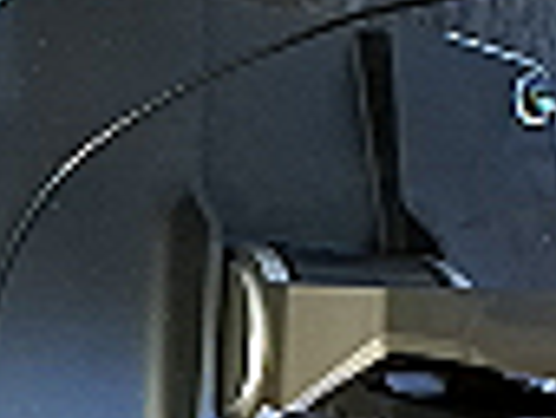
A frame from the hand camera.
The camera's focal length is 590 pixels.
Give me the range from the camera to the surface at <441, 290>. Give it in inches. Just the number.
10.0
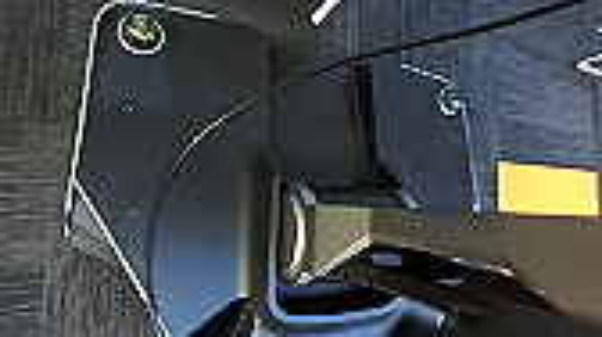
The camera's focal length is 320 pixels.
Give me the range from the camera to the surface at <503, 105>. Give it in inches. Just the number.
45.1
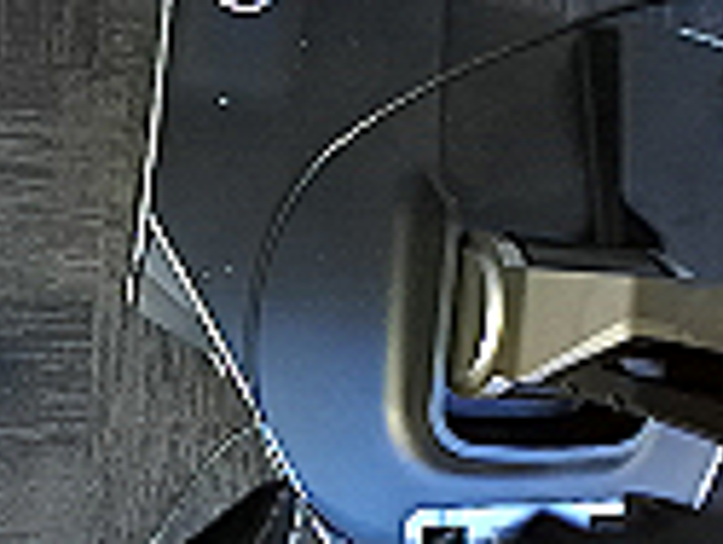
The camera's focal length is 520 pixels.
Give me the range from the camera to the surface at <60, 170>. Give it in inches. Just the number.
24.7
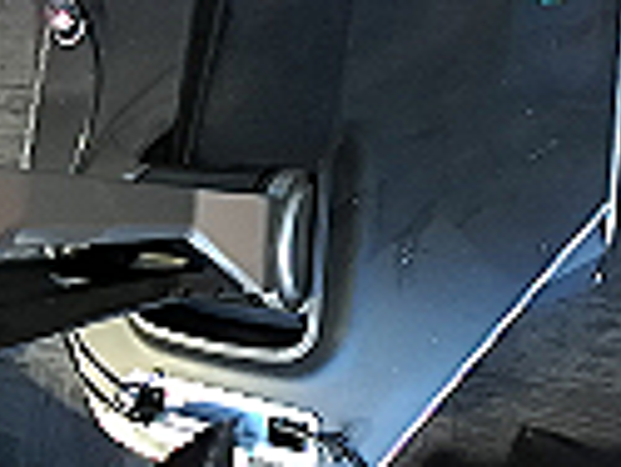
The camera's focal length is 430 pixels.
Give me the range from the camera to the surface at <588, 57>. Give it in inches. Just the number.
14.4
